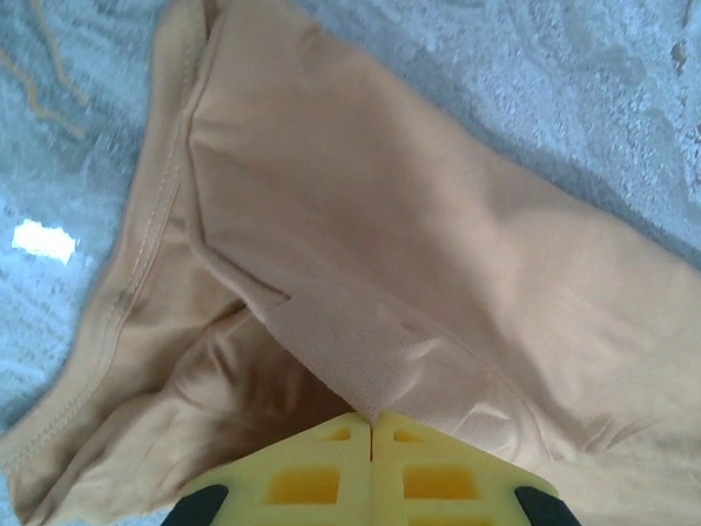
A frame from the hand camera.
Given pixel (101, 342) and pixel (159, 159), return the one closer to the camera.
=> Pixel (159, 159)
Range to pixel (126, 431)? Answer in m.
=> Roughly 0.166 metres
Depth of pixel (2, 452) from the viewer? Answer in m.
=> Roughly 0.170 metres
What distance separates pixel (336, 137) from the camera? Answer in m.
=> Roughly 0.144 metres
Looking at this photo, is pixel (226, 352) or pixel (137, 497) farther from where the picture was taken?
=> Pixel (137, 497)
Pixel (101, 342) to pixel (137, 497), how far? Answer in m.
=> Roughly 0.072 metres
